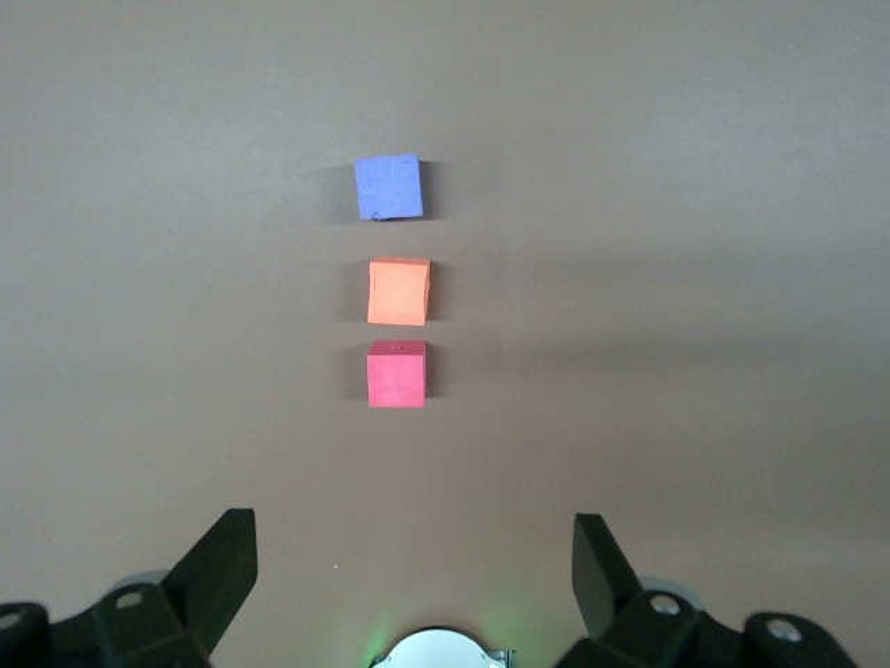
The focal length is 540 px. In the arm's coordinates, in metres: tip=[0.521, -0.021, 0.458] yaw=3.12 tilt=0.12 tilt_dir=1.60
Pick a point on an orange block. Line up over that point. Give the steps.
Orange block: at (399, 279)
Going straight down, the gripper lands at: (437, 311)
Gap right in the image: about -0.037 m
Gap up in the image: about 0.043 m
Image right, in the arm's axes = (cos(yaw), sin(yaw)) = (cos(3.12), sin(3.12)) = (-1.000, 0.022)
Image up, in the arm's axes = (-sin(yaw), cos(yaw)) = (-0.022, -1.000)
Move = gap right * image right + gap up * image up = -0.037 * (-1.000, 0.022) + 0.043 * (-0.022, -1.000) = (0.036, -0.044) m
Goal = tip + move = (0.521, -0.021) + (0.036, -0.044) = (0.557, -0.065) m
Distance to move = sqrt(0.036^2 + (-0.044)^2) = 0.057 m
Lined up already (within 0.02 m)? 0.057 >= 0.02, so no
